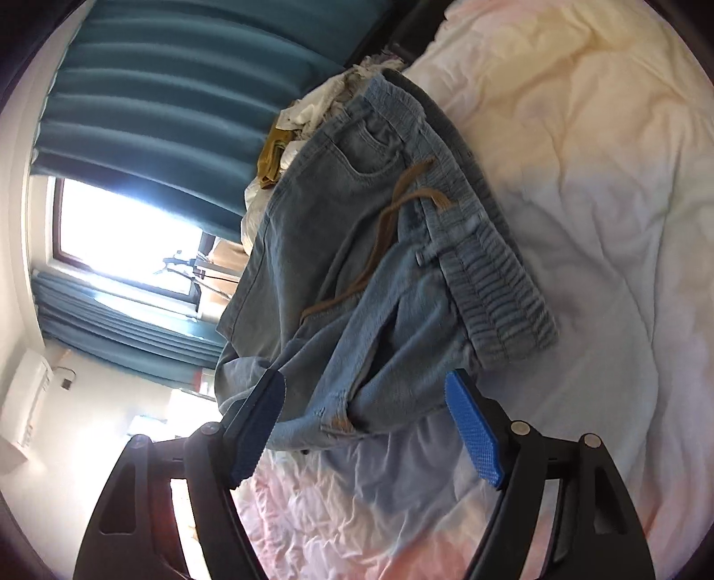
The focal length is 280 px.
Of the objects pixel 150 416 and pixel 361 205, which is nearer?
pixel 361 205

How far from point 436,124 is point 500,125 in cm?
6.5

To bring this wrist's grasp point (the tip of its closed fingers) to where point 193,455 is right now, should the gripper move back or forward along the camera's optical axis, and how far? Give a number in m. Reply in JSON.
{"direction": "back", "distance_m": 0.074}

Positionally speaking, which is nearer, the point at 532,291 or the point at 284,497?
the point at 532,291

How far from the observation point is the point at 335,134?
304mm

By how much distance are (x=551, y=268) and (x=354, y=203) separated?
22.4 centimetres

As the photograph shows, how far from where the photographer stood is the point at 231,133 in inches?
41.25

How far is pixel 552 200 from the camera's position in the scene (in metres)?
0.156

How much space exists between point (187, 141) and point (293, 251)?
1244 millimetres

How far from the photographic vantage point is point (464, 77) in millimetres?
242

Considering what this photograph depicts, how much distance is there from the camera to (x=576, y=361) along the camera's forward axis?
4.85 inches

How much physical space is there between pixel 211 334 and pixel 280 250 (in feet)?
5.269

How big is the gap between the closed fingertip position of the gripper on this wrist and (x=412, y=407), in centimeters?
5.8

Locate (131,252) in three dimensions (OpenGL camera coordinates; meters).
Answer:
(-1.536, 0.312, -1.310)

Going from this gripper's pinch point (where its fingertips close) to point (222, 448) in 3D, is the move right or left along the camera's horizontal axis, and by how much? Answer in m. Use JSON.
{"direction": "left", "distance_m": 0.042}

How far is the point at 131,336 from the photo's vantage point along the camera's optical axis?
1.394m

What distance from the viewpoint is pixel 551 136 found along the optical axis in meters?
0.158

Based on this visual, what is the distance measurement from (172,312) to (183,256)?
0.701m

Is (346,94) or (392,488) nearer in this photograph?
(392,488)

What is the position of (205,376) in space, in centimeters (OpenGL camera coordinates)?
(-112.0, -54.3, -165.0)

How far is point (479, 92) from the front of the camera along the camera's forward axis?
0.223 m

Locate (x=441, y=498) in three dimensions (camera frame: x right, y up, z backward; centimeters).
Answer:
(6.1, -15.5, -16.6)

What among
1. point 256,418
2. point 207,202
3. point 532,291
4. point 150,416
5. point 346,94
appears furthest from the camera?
point 150,416

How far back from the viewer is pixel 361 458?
250 millimetres

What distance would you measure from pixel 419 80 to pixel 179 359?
2.123 metres

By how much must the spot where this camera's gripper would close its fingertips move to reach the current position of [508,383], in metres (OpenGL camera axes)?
(0.094, -0.018, -0.025)

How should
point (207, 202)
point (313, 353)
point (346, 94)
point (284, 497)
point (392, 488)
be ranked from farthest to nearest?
point (207, 202) → point (346, 94) → point (284, 497) → point (313, 353) → point (392, 488)
